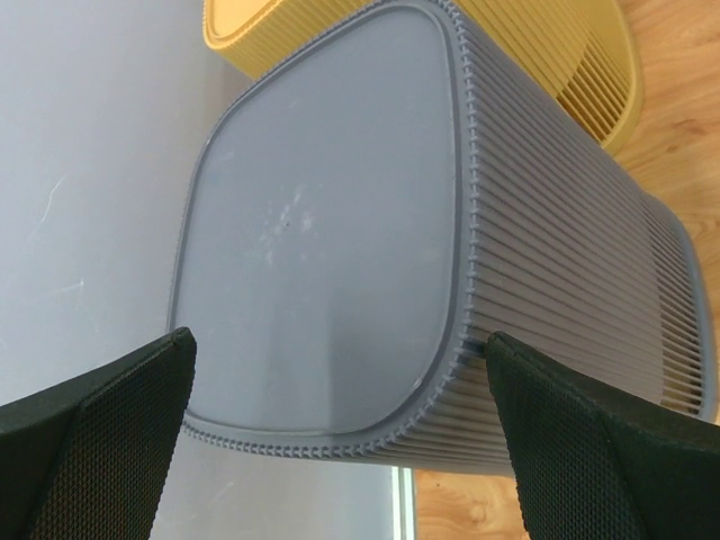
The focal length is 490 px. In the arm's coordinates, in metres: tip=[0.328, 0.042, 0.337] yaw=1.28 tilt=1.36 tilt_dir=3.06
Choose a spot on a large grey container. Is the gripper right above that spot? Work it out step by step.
Large grey container: at (417, 218)
Going straight down, the gripper lands at: (390, 350)
Gap right in the picture ~ 0.015 m
Gap up in the picture ~ 0.044 m
Picture right, in the arm's axes = (cos(yaw), sin(yaw)) = (cos(1.28), sin(1.28)) = (0.287, 0.958)
Picture up, in the arm's axes = (-sin(yaw), cos(yaw)) = (-0.958, 0.287)
Move = gap right * picture right + gap up * picture up = 0.015 * (0.287, 0.958) + 0.044 * (-0.958, 0.287) = (-0.038, 0.027) m
Goal = tip + move = (0.328, 0.042) + (-0.038, 0.027) = (0.290, 0.069) m
Length of the move = sqrt((-0.038)**2 + 0.027**2) = 0.047 m
Lined up (within 0.02 m)? 0.047 >= 0.02, so no
